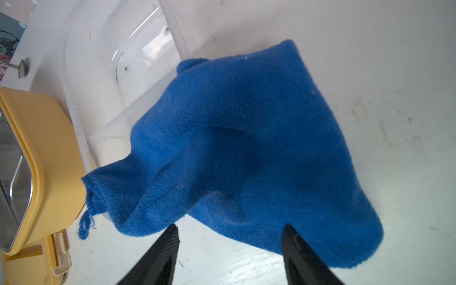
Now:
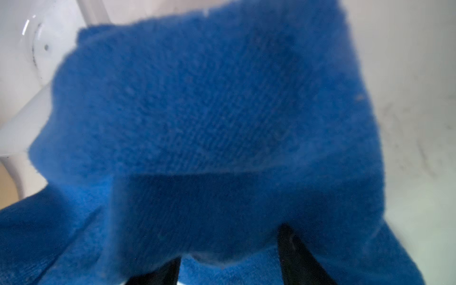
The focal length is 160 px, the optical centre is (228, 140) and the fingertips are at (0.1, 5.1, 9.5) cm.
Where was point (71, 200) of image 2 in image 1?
[146, 163]
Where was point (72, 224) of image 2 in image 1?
[148, 177]
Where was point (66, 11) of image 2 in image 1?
[142, 44]
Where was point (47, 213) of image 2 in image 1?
[132, 170]
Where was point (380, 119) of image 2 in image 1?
[352, 107]
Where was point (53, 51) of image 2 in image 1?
[130, 70]
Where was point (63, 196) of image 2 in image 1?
[141, 160]
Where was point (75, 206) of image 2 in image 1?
[149, 166]
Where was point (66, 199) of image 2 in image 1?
[143, 163]
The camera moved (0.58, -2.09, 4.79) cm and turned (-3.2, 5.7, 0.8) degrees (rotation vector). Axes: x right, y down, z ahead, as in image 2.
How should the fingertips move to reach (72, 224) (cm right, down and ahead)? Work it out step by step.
Same point in image 1: (148, 177)
Lens distortion: small
Without the rotation = (148, 177) rotated by (3.2, -5.7, -0.8) degrees = (129, 171)
Parallax in x = 129 - 72 = 57 px
Pixels from centre = 129 - 228 = -99 px
Depth = (focal length × move right - pixels from centre × move ahead) / parallax = (160 × 0.58 - (-99) × 4.79) / 57 = (92.8 - (-474.21)) / 57 = 567.01 / 57 = 9.9 cm
Right of the camera ≈ -9.7 cm
Down from the camera ≈ 4.9 cm
From the fingertips = (right, down, depth) - fingertips = (-9.7, 4.9, 9.9) - (0.1, 5.1, 9.5) = (-9.8, -0.2, 0.4) cm
Would the fingertips close on that exact spot? no
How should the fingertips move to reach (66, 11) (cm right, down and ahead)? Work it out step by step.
Same point in image 1: (142, 44)
Lens distortion: small
Without the rotation = (142, 44) rotated by (3.2, -5.7, -0.8) degrees = (115, 26)
Parallax in x = 115 - 66 = 49 px
Pixels from centre = 115 - 228 = -113 px
Depth = (focal length × move right - pixels from centre × move ahead) / parallax = (160 × 0.58 - (-113) × 4.79) / 49 = (92.8 - (-541.27)) / 49 = 634.07 / 49 = 12.9 cm
Right of the camera ≈ -13.1 cm
Down from the camera ≈ -9.7 cm
From the fingertips = (right, down, depth) - fingertips = (-13.1, -9.7, 12.9) - (0.1, 5.1, 9.5) = (-13.2, -14.8, 3.4) cm
Would the fingertips close on that exact spot? no
